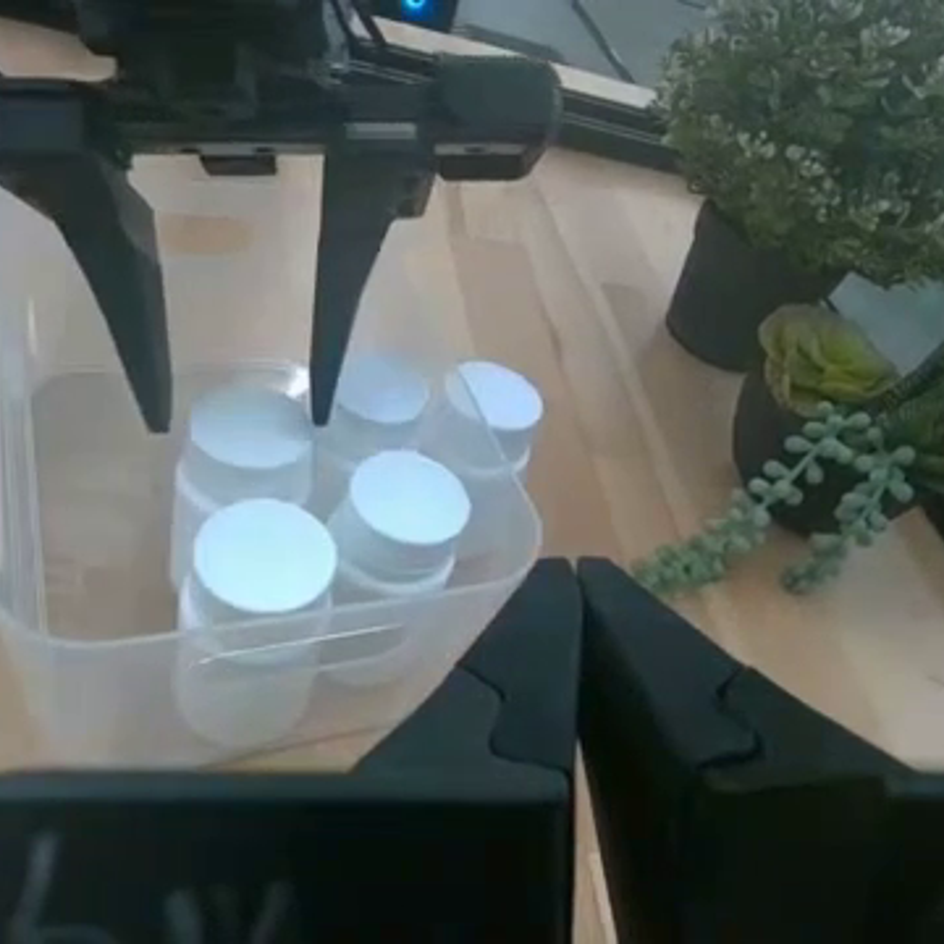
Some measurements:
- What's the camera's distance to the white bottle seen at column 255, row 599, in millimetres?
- Around 205 millimetres.
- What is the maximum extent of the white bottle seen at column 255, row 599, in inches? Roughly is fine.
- Around 3 inches.
